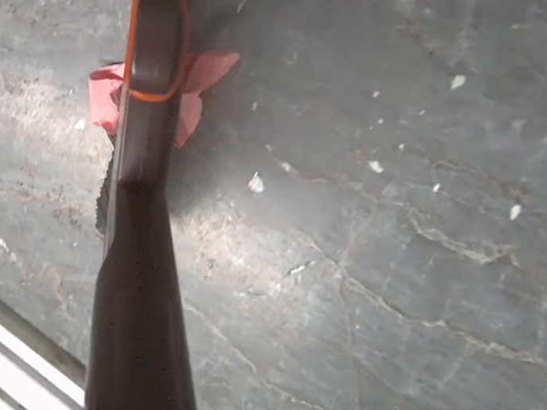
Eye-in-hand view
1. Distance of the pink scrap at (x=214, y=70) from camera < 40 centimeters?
Yes
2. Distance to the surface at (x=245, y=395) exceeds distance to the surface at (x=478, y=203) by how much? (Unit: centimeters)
4.4 centimeters
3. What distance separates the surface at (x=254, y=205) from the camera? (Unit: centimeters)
27.2 centimeters
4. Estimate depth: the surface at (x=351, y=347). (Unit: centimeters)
29.0 centimeters
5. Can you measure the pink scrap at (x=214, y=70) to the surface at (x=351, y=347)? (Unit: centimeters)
14.7 centimeters
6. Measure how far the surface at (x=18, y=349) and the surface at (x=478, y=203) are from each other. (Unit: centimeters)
26.8 centimeters
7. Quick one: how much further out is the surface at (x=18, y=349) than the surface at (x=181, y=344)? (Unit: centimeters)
21.0 centimeters
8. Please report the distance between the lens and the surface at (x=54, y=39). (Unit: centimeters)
25.4 centimeters
